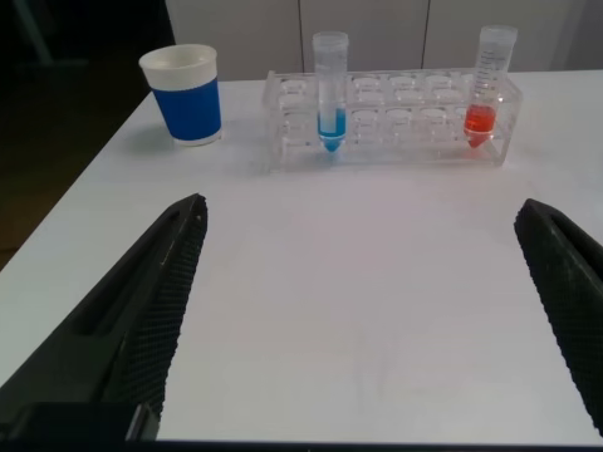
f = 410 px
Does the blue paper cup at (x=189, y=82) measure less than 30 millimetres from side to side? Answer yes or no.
no

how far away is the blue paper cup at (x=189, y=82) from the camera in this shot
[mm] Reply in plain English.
About 407 millimetres from the camera.

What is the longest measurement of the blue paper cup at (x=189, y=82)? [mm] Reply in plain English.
Around 108 millimetres, longest side.

